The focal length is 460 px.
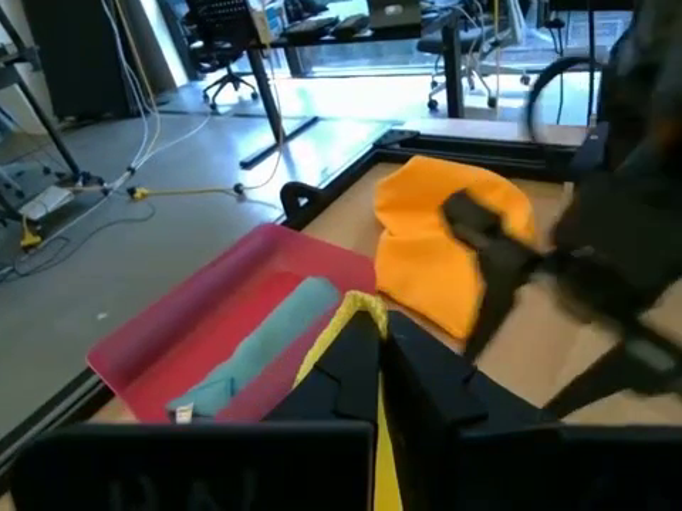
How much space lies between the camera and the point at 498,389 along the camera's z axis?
6.9cm

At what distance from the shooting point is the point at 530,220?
0.53 meters

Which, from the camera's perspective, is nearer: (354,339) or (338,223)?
(354,339)

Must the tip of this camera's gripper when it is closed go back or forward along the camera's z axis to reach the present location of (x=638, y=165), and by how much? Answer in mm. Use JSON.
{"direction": "forward", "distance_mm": 71}

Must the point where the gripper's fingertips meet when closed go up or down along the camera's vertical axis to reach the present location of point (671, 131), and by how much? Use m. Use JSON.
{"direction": "up", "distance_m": 0.065}

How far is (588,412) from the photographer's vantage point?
357 mm

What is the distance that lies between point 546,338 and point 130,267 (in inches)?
91.52

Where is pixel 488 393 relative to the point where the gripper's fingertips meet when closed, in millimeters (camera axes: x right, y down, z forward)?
(13, 0, -42)

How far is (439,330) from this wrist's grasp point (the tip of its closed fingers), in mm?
364

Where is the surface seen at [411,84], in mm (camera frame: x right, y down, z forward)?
(513, -1255, 3385)

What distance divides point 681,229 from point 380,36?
1855mm

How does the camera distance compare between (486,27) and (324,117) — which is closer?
(486,27)

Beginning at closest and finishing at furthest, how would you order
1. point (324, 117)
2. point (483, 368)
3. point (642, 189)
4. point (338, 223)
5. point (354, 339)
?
point (354, 339), point (642, 189), point (483, 368), point (338, 223), point (324, 117)

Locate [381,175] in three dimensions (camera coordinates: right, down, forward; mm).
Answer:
(64, -128, 741)

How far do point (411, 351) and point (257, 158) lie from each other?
307.3 cm

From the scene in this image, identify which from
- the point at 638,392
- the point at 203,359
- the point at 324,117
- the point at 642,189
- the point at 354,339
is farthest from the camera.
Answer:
the point at 324,117

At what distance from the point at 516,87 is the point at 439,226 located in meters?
2.68

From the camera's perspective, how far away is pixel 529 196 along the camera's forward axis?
60.3 centimetres

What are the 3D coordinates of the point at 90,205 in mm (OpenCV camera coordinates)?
(-1717, -344, 3102)

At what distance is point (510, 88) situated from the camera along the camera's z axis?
9.397 feet

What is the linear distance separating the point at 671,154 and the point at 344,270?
0.34 meters

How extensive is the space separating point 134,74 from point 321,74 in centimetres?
168.7

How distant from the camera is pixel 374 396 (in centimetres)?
6.7

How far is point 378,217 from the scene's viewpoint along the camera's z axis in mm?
607

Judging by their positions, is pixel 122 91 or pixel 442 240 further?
pixel 122 91

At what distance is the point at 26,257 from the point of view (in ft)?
8.86

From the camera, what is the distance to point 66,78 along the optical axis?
386.3 centimetres
